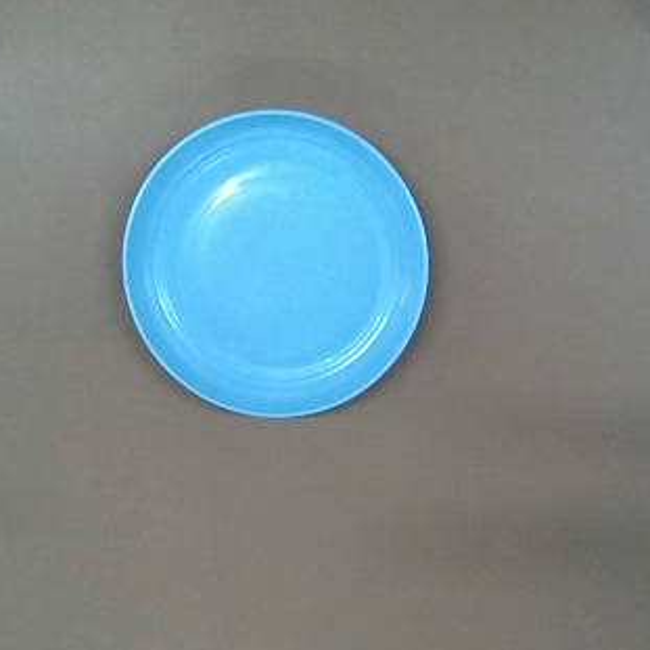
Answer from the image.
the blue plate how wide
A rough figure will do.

0.20 metres

